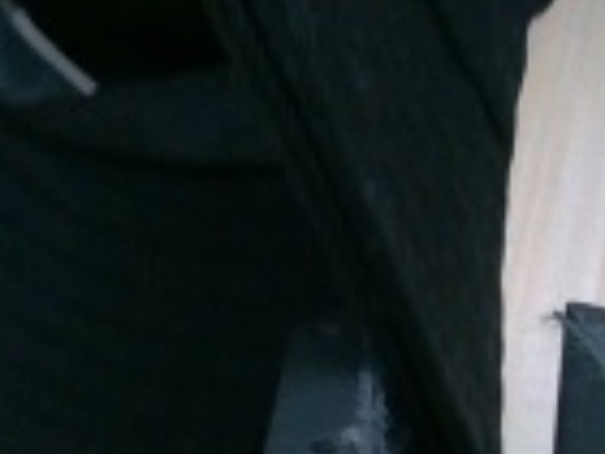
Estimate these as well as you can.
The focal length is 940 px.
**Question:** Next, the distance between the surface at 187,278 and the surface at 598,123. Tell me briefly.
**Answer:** That's roughly 10.8cm.

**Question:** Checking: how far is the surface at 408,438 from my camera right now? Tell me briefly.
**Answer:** Somewhere near 9.2cm.

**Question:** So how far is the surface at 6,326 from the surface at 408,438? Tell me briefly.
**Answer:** roughly 14.1cm

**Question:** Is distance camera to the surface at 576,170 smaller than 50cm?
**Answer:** Yes.

